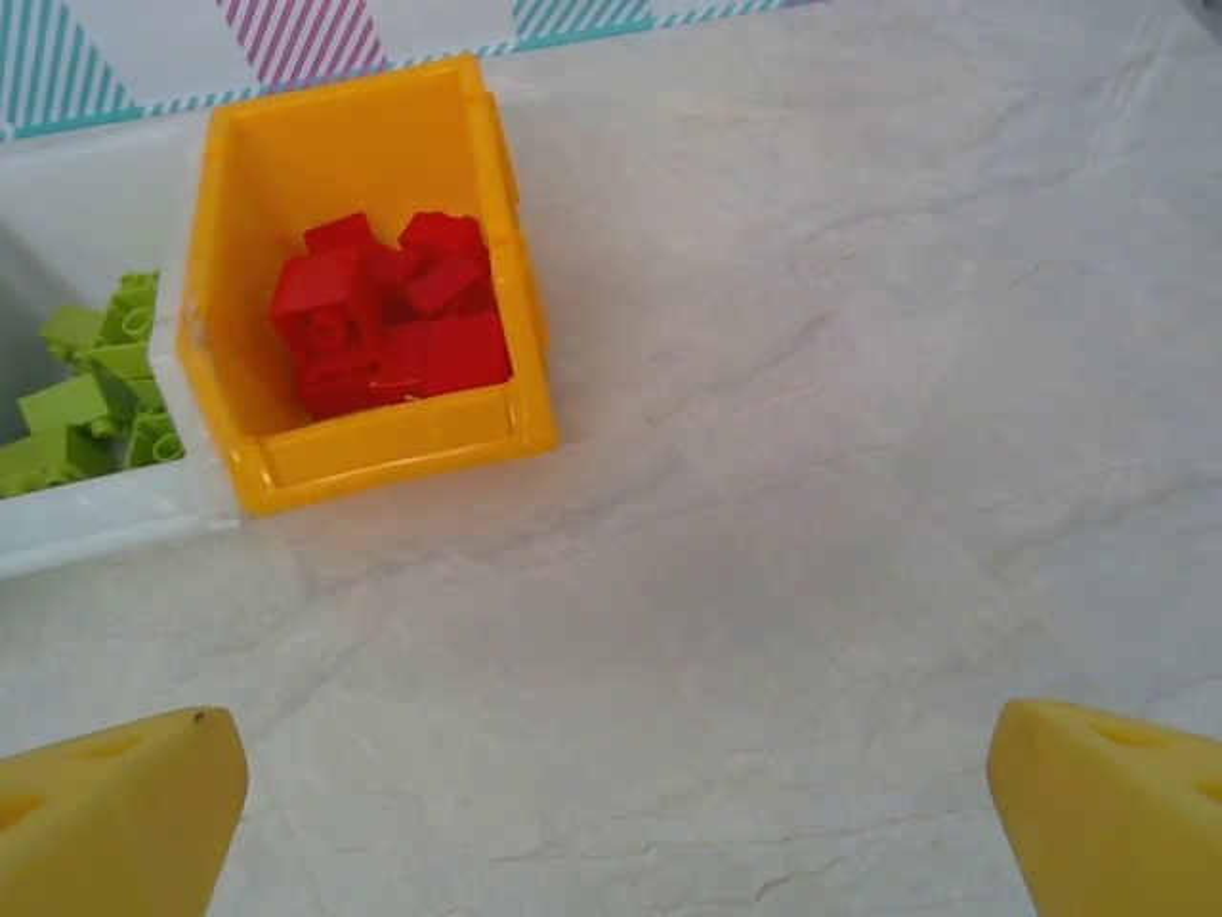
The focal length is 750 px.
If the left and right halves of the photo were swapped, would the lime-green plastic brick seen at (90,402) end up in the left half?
No
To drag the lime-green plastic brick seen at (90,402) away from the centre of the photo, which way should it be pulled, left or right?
Left
